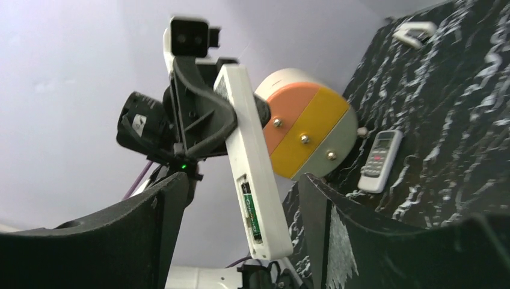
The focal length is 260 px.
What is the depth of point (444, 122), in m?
0.450
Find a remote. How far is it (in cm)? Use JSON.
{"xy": [376, 168], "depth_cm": 51.4}
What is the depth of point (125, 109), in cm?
30.9
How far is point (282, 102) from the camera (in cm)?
54.2
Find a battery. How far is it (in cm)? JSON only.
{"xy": [245, 186], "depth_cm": 19.1}
